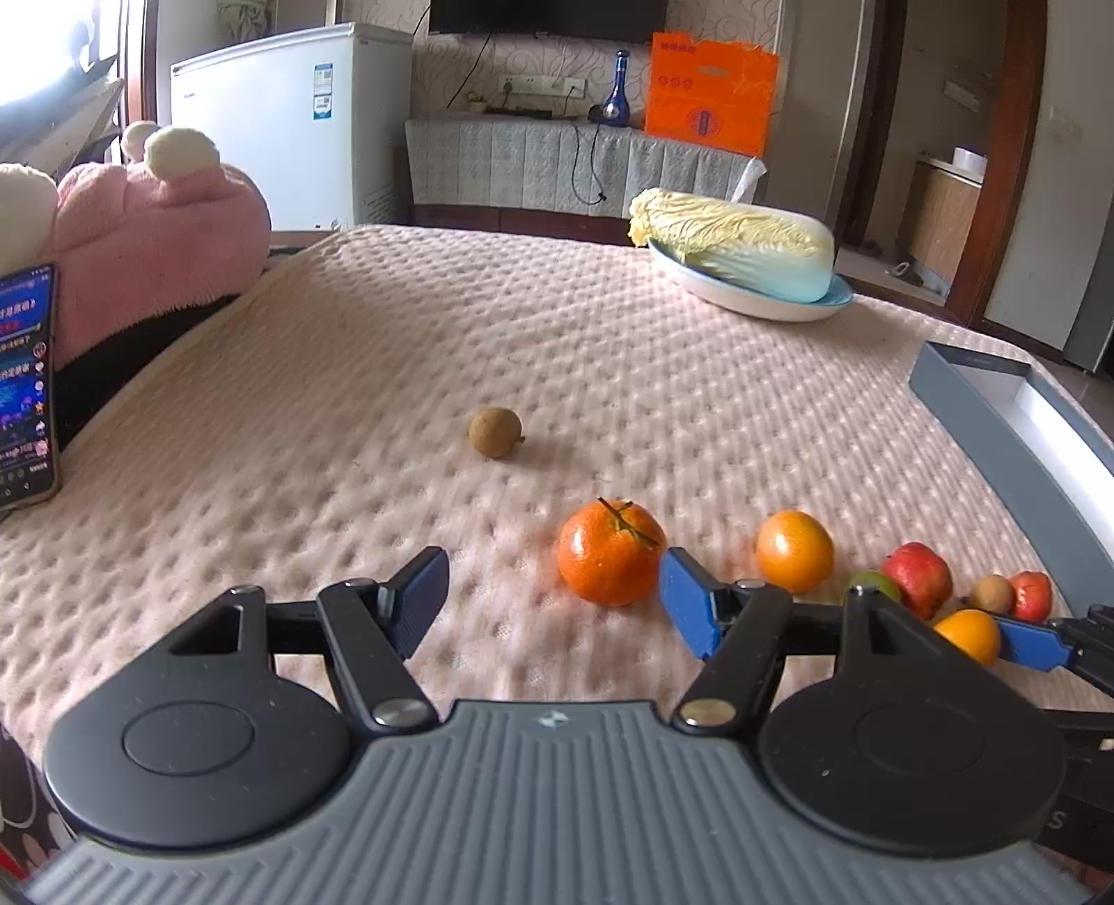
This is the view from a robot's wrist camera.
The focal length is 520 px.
[request] How broad is the small brown fruit near (496,429)?
[reply] Maybe 25 mm.
[request] Work out how far the small brown fruit near (496,429) is from the camera's viewpoint.
[reply] The camera is 239 mm from the small brown fruit near (496,429).
